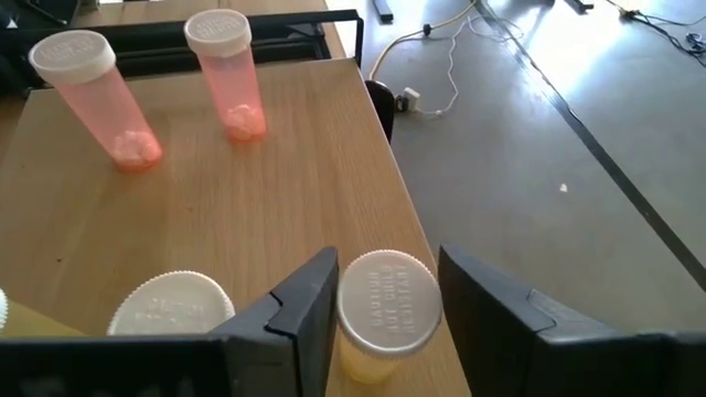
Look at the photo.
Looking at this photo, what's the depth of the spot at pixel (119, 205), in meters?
0.165 meters
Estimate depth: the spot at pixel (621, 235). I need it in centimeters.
137.3 centimeters
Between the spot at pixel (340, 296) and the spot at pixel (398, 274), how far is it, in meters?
0.016 meters
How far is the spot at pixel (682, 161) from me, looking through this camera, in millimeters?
1618 millimeters
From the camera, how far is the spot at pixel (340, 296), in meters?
0.085 meters
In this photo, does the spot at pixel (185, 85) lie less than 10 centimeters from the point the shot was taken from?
No
